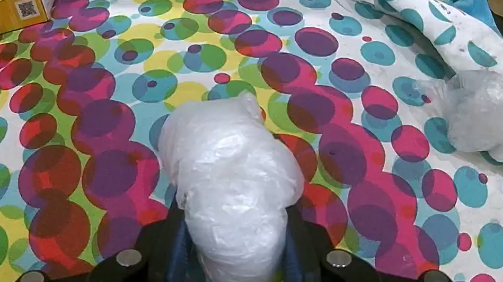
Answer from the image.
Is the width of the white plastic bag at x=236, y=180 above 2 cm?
Yes.
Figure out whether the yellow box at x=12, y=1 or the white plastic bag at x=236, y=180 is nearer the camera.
The white plastic bag.
